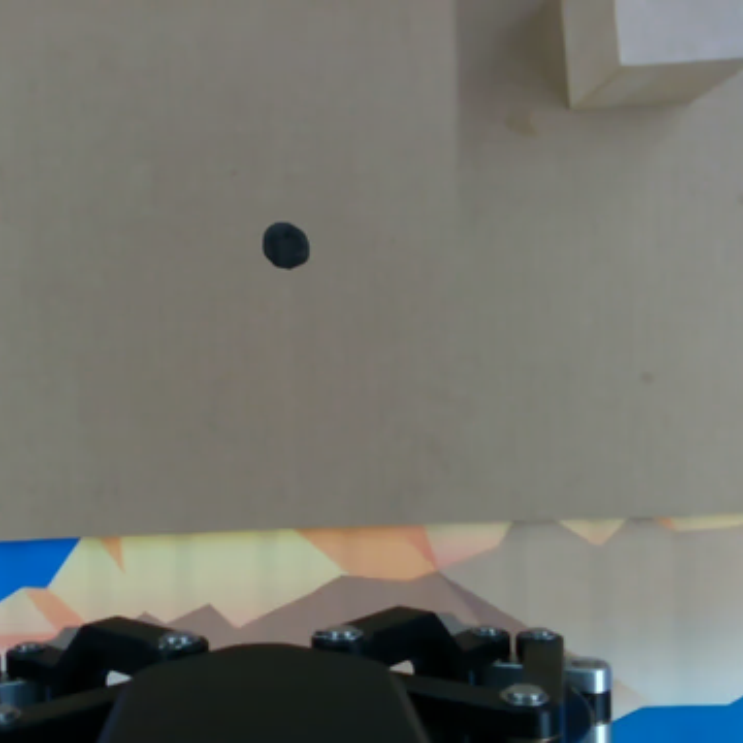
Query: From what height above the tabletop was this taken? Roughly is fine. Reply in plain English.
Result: The lens's height over the tabletop is 0.44 meters.
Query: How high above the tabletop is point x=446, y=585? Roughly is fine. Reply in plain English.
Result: Relative to the tabletop, the height of point x=446, y=585 is 0.00 meters.
